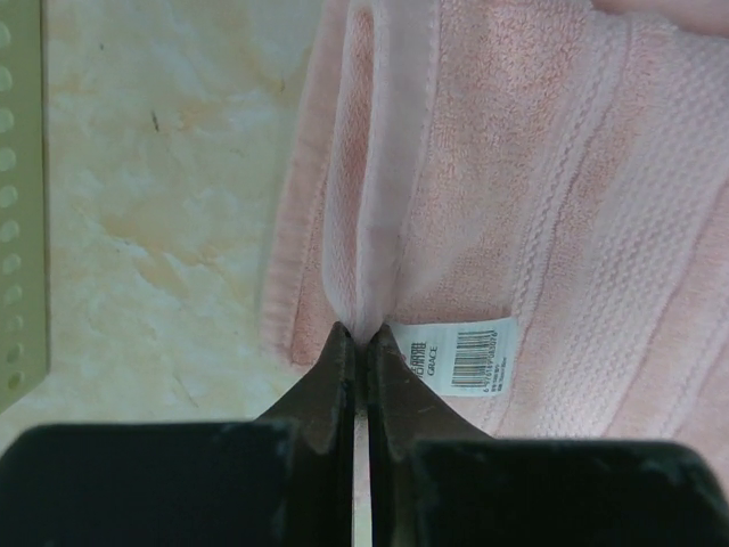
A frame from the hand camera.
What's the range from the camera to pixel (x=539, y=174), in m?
0.149 metres
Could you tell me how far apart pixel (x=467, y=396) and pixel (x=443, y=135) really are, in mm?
89 millimetres
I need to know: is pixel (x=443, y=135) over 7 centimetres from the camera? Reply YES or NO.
YES
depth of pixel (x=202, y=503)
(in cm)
3.0 centimetres
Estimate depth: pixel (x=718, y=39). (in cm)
13.2 centimetres
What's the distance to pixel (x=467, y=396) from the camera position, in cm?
17.3 centimetres
